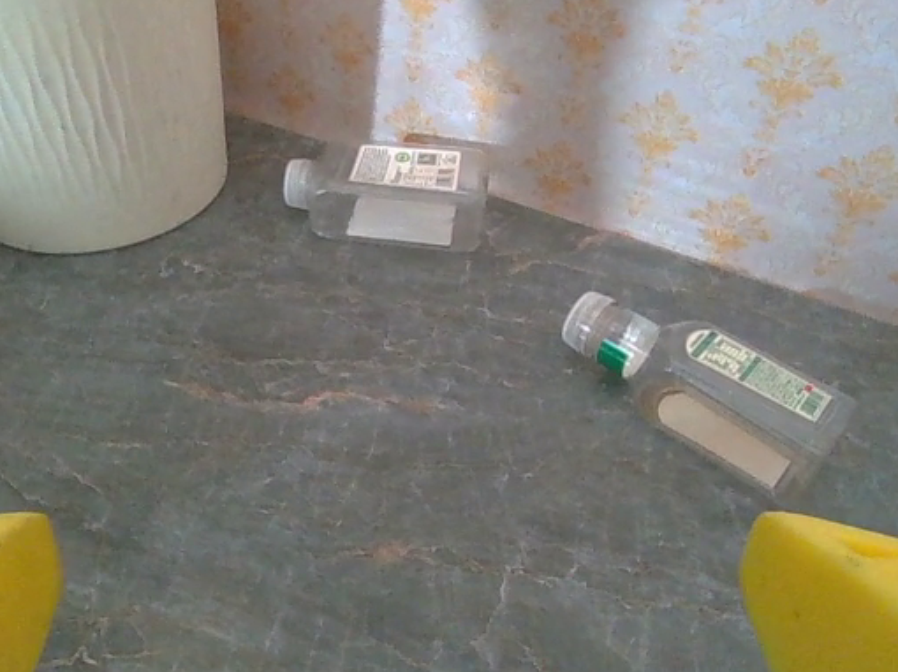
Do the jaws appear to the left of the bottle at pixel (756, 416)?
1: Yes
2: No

1

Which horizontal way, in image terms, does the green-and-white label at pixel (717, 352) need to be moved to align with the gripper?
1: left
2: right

1

